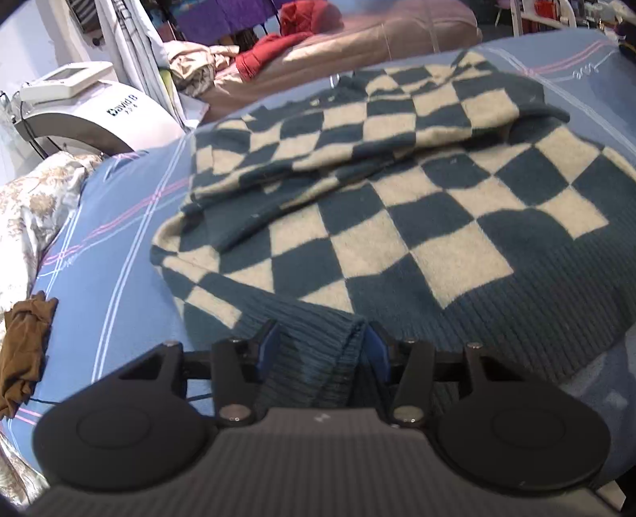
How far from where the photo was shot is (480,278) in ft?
0.512

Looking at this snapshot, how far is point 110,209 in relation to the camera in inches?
17.97

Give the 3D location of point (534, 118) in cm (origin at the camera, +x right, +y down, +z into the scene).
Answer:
(20.5, -13.4, 20.7)

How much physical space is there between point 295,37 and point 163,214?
3.313 ft

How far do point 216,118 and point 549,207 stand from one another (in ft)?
4.020

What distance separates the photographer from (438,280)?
0.168m

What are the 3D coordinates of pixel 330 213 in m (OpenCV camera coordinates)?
(0.008, -0.036, 0.244)

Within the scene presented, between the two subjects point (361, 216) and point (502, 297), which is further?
point (361, 216)

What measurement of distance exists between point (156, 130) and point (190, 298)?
3.042 ft

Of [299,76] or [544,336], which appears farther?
[299,76]

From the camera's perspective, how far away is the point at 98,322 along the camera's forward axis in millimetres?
270

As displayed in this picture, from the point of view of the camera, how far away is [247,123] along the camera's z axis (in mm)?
404

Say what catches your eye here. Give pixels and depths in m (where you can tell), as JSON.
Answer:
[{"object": "floral duvet", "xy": [36, 207]}, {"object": "blue bed sheet", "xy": [111, 247], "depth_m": 0.368}, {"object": "brown cloth", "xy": [24, 350]}]

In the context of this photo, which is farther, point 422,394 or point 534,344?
point 534,344

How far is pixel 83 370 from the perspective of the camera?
22.8cm

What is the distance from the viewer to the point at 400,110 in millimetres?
293

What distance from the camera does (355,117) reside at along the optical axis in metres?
0.309

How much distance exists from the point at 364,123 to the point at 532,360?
0.882ft
